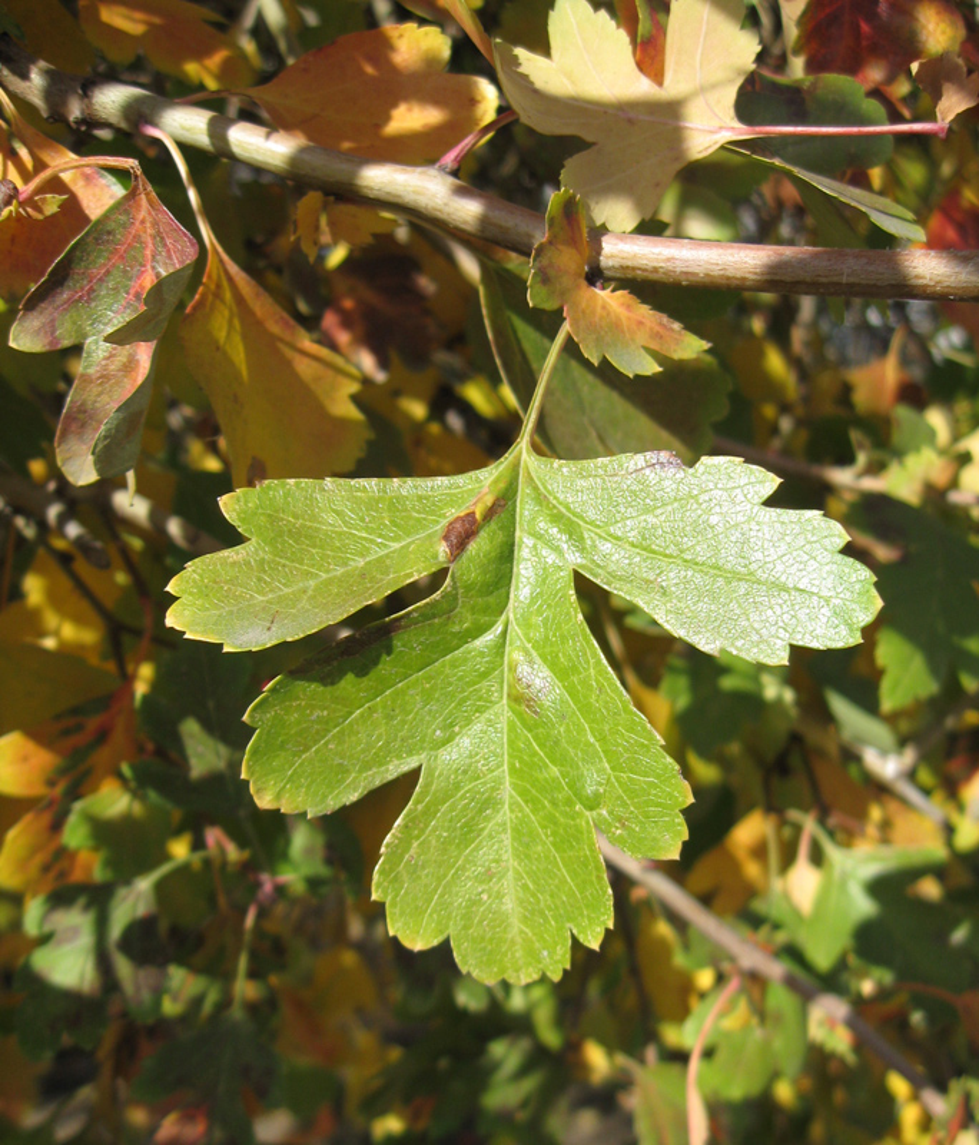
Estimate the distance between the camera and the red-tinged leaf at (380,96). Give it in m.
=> 0.104m
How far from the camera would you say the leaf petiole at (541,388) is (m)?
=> 0.095m
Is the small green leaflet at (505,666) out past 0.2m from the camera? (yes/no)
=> no
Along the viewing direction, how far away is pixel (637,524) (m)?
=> 0.090m
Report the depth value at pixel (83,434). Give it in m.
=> 0.090m
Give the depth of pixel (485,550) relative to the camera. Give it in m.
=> 0.093m
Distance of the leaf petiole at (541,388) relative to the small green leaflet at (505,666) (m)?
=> 0.020m
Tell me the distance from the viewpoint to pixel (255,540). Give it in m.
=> 0.089m
